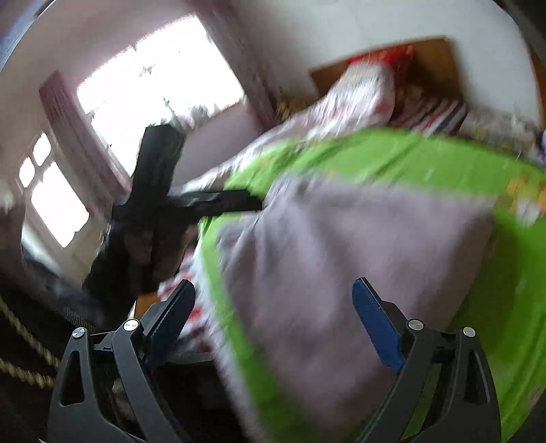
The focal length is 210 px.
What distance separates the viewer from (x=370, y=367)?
11.4 cm

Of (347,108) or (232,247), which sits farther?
(347,108)

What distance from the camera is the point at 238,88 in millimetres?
1896

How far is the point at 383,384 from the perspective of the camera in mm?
106

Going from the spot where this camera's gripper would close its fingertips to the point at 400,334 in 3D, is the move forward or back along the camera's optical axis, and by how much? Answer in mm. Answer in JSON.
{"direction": "back", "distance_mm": 69}

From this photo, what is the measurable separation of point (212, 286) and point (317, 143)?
0.516 metres

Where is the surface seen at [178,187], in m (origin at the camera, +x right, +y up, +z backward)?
(-0.965, 0.381, -2.014)

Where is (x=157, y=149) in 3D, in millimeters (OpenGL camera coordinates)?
(-103, 67, -161)

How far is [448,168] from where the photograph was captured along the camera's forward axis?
0.883ft

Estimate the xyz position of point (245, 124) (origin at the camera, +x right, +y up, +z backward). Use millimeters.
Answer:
(-291, 1100, -2132)

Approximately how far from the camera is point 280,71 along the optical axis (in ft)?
6.386

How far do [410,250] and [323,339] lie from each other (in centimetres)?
11.2

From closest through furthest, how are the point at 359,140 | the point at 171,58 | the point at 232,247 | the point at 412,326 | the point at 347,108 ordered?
the point at 412,326 < the point at 232,247 < the point at 359,140 < the point at 347,108 < the point at 171,58

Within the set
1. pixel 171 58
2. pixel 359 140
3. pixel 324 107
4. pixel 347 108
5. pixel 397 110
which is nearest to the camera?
pixel 359 140

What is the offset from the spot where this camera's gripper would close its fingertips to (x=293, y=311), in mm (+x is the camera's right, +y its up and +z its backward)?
(19, -46, -60)

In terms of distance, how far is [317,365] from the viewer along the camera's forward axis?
14.0 cm

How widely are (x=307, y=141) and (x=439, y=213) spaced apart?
1.813ft

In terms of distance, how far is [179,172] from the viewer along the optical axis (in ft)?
6.516

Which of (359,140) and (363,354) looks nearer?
(363,354)

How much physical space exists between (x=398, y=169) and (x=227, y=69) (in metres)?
2.231

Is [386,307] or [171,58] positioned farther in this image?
[171,58]

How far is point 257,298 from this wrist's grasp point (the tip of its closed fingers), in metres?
0.106

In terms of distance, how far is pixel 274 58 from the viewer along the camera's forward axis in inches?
72.42

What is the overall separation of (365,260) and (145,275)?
0.762 feet

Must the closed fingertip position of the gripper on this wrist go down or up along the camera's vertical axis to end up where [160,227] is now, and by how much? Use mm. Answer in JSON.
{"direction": "up", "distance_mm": 34}

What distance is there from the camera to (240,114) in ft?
6.832

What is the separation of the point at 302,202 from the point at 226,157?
2052 millimetres
